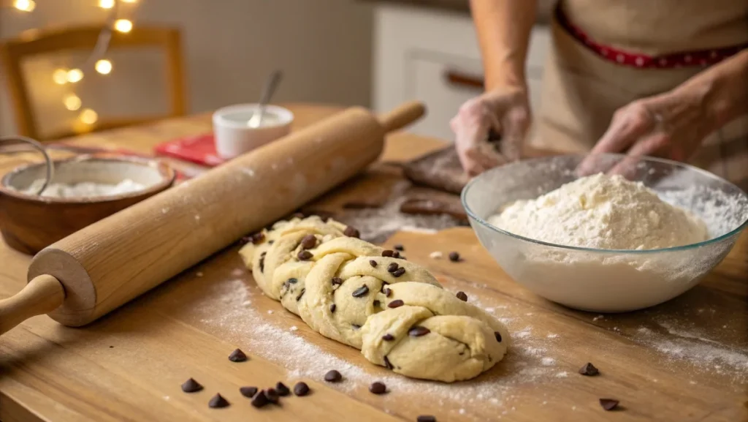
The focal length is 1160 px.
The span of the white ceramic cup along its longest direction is 8.3 centimeters.
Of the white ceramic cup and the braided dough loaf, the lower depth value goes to the braided dough loaf.
